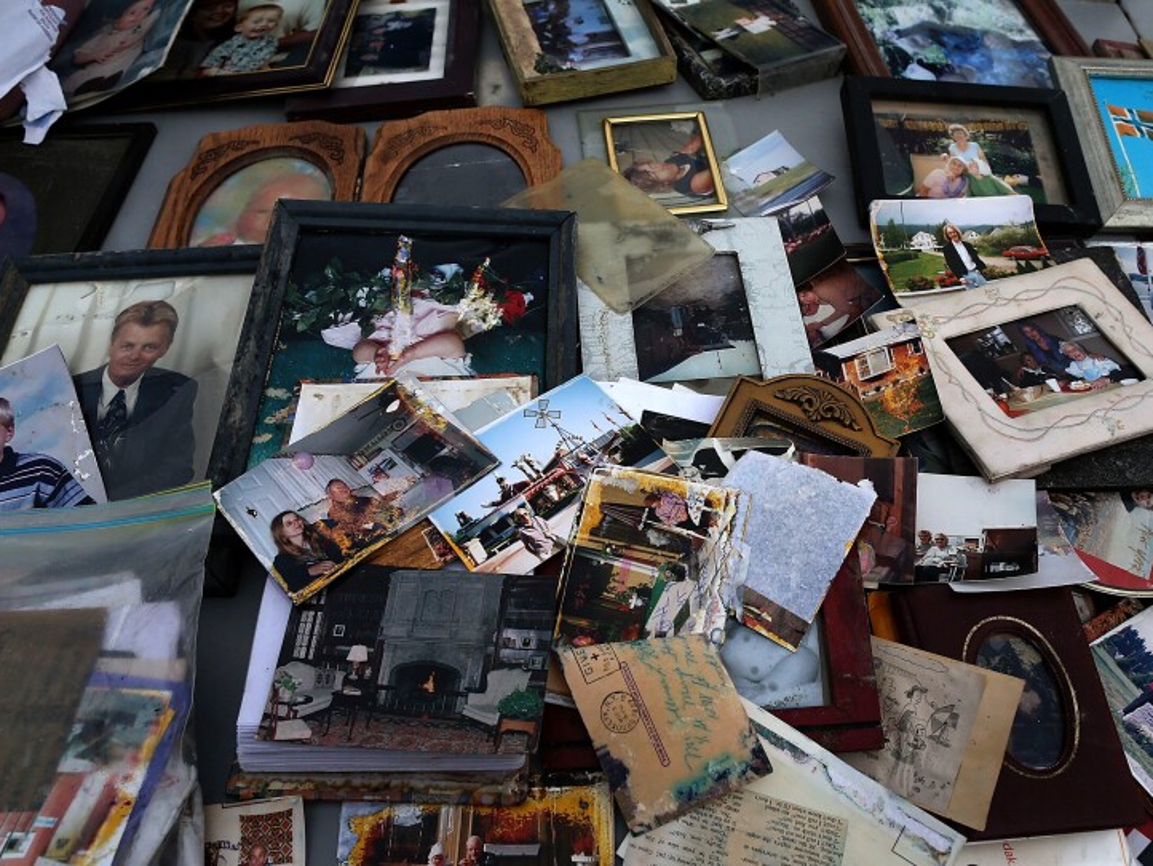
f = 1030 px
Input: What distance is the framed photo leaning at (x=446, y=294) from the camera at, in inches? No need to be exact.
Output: About 28 in
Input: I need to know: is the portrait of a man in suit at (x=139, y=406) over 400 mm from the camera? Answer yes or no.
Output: Yes
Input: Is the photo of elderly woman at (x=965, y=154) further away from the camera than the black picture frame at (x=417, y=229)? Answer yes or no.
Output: Yes
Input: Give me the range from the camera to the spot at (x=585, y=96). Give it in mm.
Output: About 896 mm
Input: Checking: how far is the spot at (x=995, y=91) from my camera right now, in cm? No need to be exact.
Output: About 89 cm
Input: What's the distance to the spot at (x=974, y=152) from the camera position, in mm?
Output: About 865 mm
